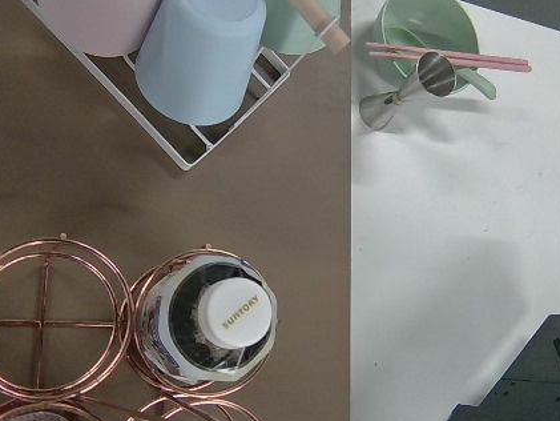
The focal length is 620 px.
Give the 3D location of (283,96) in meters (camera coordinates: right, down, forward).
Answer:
(0.004, -0.101, 0.548)

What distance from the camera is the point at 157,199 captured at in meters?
0.486

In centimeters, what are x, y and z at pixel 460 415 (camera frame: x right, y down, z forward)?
(19.4, 21.9, 65.8)

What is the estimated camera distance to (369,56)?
713 millimetres

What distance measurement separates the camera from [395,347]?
0.659 meters

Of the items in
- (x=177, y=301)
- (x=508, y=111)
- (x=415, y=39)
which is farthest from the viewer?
(x=508, y=111)

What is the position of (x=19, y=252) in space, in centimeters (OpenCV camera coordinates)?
(-18.4, 3.0, 44.0)

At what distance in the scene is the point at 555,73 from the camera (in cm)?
84.1

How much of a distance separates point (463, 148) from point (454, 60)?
0.116 meters

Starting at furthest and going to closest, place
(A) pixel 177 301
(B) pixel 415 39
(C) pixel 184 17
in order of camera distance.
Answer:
(B) pixel 415 39
(C) pixel 184 17
(A) pixel 177 301

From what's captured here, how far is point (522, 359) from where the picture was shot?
689 millimetres

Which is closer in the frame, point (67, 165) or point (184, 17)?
point (184, 17)

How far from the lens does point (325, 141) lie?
1.824 feet

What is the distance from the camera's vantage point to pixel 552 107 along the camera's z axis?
2.711 feet

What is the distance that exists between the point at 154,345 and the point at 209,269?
0.182ft

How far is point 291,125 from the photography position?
0.546 metres

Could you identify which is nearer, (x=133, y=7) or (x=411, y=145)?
(x=133, y=7)

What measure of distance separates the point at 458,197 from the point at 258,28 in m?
0.439

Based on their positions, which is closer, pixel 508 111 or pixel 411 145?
pixel 411 145

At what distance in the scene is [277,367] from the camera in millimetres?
497

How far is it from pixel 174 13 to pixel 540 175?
597mm

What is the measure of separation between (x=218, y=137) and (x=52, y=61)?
13.9 cm

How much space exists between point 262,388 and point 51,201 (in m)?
0.215
